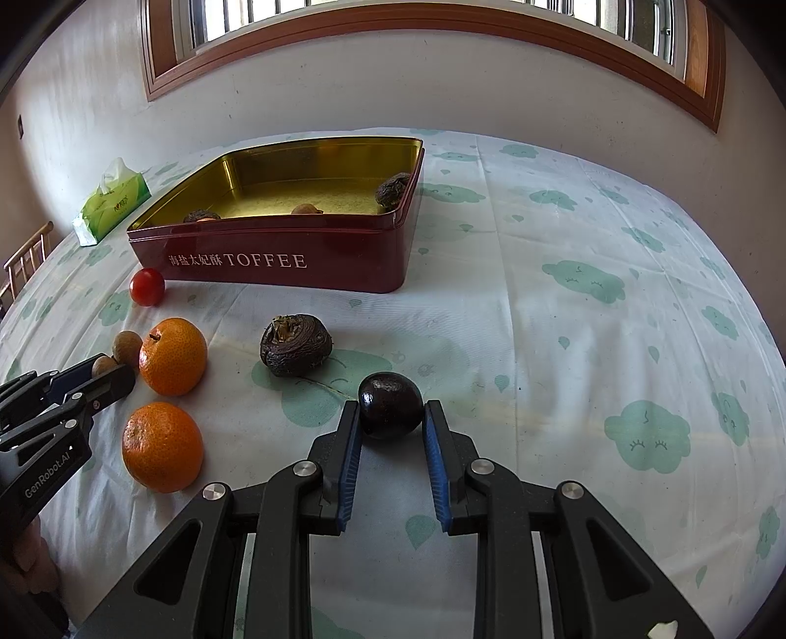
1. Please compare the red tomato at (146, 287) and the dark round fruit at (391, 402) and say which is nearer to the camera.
Looks like the dark round fruit.
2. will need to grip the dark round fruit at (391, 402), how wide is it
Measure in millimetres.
It measures about 24 millimetres.
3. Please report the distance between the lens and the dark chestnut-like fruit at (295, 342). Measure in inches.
5.2 inches or so.
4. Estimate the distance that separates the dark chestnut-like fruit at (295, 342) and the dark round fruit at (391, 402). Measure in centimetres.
About 5.3 centimetres.
